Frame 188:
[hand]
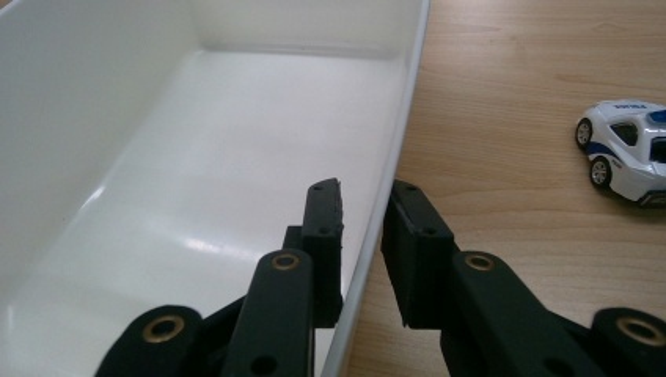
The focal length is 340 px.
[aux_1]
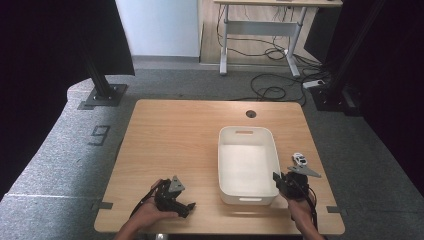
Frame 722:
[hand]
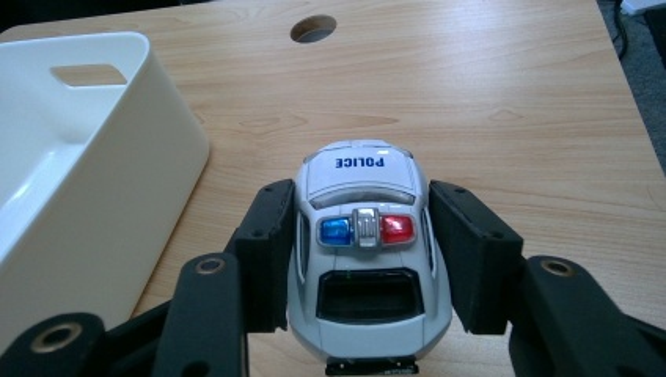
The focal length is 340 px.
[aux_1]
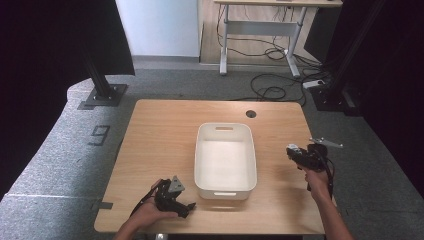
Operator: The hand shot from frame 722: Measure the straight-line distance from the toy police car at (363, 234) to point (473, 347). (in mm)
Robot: 120 mm.
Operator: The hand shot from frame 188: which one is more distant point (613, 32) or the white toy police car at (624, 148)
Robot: Point (613, 32).
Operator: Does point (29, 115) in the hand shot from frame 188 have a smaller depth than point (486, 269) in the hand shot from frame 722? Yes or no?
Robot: No.
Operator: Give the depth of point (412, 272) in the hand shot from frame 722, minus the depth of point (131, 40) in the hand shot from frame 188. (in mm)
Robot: -148 mm.
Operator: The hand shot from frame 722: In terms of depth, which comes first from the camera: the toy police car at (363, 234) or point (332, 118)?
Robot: The toy police car at (363, 234).
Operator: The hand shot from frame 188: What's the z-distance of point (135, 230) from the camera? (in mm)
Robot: 198 mm.
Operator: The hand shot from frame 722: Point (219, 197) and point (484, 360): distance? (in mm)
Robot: 194 mm.
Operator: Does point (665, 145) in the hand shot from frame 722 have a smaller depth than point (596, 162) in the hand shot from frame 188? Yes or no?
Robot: No.
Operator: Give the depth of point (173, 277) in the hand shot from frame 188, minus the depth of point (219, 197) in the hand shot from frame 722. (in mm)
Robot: -71 mm.
